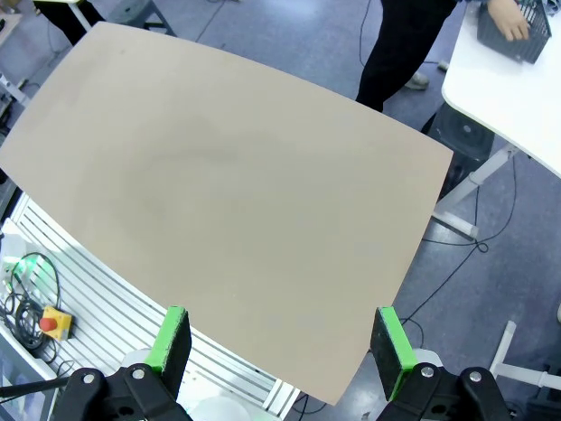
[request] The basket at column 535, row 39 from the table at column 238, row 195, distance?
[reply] 95.0 cm
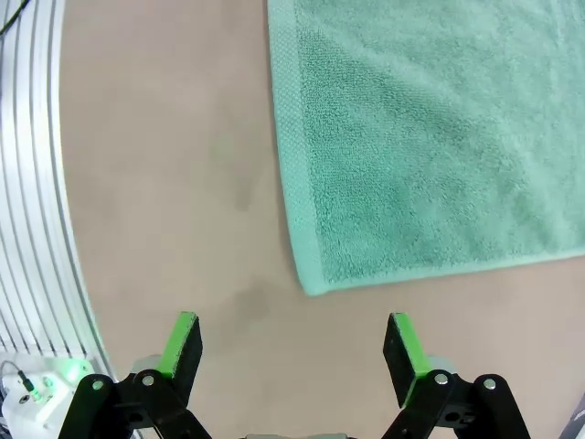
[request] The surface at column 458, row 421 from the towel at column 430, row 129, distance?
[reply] 17.2 cm
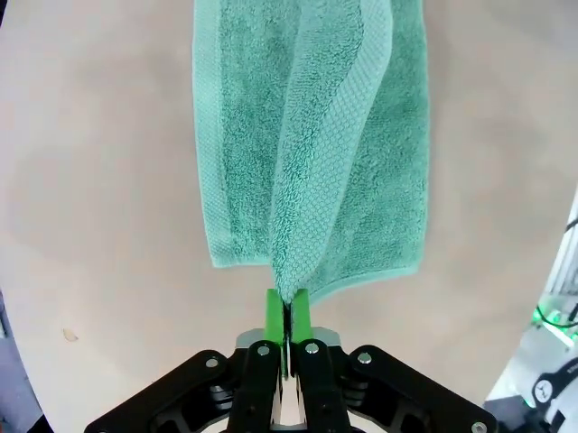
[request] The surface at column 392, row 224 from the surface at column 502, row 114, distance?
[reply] 13.7 cm
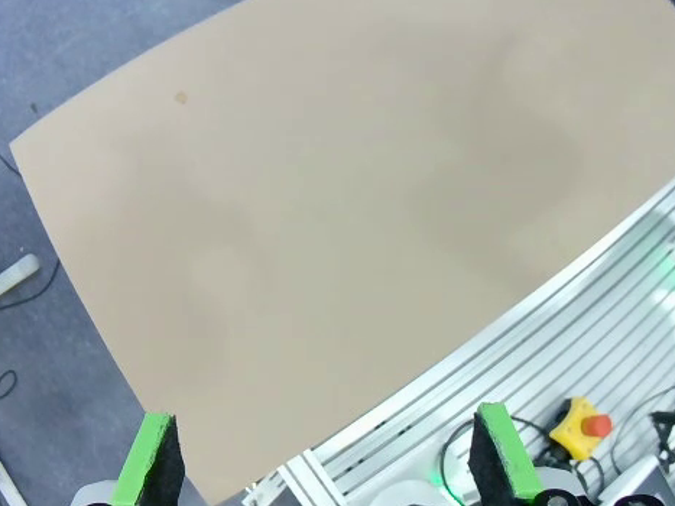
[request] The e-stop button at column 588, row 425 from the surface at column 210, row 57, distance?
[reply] 80.1 cm
